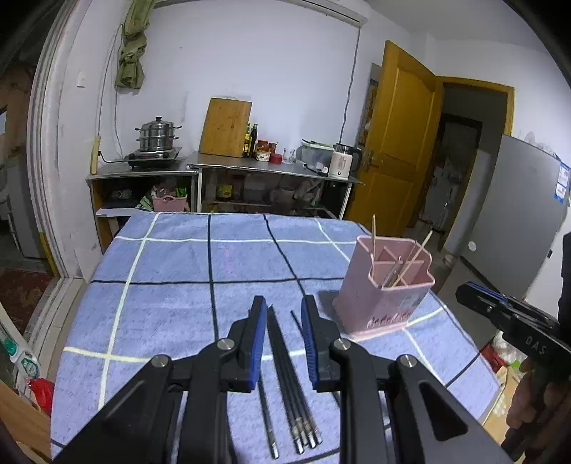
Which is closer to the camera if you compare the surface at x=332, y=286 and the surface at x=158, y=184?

the surface at x=332, y=286

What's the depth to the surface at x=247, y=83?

roughly 4.2 feet

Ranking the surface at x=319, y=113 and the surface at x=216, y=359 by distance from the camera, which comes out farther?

the surface at x=319, y=113

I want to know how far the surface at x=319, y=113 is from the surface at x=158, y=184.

roughly 4.4 feet

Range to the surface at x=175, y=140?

roughly 4.5 feet

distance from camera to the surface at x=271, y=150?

roughly 5.1 feet

